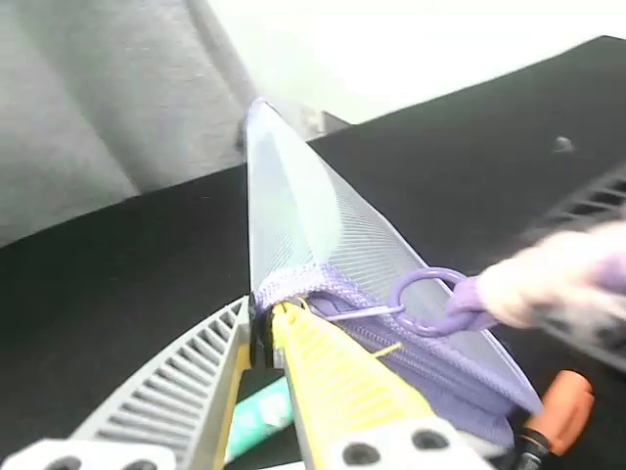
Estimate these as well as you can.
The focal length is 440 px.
Measured from the camera, the closer of point <392, 133> and point <116, 420> is point <116, 420>.
Measured point to point, point <402, 71> and point <392, 133> are 63.0 centimeters apart.
From the lens, point <150, 149> is about 49.0 centimeters away.
